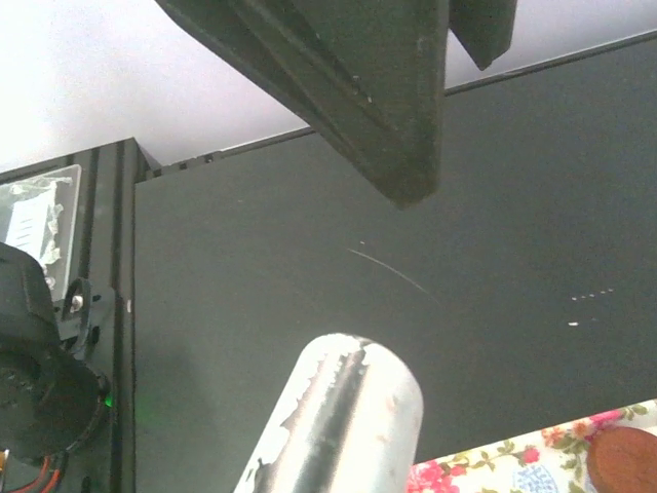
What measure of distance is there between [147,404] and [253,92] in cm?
34.5

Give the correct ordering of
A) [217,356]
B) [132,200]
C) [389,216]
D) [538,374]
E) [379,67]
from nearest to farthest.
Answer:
[379,67] < [538,374] < [217,356] < [389,216] < [132,200]

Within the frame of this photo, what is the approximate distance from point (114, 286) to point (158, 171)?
0.166m

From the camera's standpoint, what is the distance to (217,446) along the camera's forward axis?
11.16 inches

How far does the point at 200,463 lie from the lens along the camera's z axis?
0.278m

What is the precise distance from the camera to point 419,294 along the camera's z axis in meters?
0.337

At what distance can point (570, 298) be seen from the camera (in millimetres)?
322

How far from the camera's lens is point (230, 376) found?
0.312m

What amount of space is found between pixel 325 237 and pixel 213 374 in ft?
0.473

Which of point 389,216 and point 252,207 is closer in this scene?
point 389,216

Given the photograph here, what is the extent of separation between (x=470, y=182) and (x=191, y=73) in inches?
12.09

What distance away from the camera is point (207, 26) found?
3.32 inches

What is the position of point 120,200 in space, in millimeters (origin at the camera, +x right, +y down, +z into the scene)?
(-213, -47, 443)

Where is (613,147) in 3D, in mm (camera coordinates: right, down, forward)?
(256, -89, 410)

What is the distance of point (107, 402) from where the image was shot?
0.978ft

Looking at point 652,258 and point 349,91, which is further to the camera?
point 652,258

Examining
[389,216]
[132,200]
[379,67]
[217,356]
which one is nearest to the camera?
[379,67]

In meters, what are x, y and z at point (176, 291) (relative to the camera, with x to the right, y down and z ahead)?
(-0.127, 0.037, 0.363)

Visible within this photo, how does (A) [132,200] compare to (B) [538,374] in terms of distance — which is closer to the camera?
(B) [538,374]

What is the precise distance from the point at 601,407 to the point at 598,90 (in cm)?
33.4

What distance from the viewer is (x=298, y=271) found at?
0.363 m

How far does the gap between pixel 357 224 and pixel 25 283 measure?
0.249 metres

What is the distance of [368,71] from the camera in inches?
3.31
